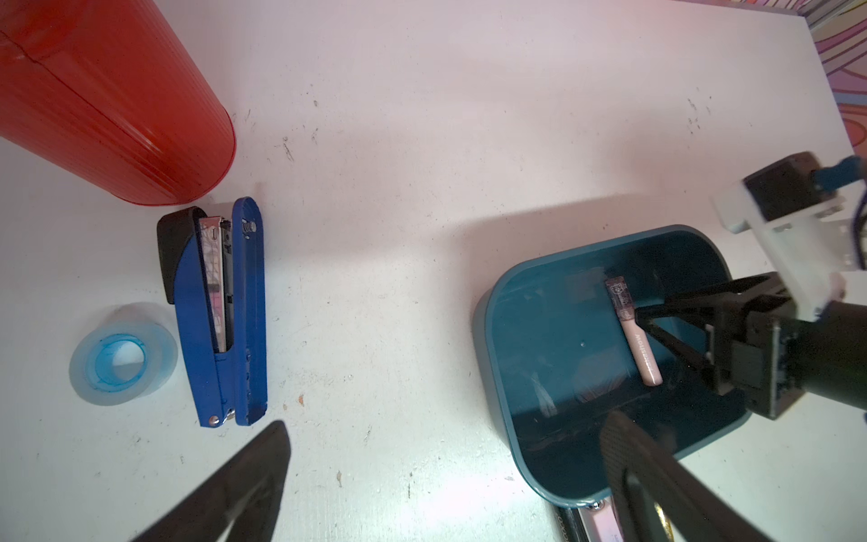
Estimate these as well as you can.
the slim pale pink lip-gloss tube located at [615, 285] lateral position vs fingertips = Right 19 cm.
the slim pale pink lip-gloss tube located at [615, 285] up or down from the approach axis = Down.
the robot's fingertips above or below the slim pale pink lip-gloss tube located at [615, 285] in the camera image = Below.
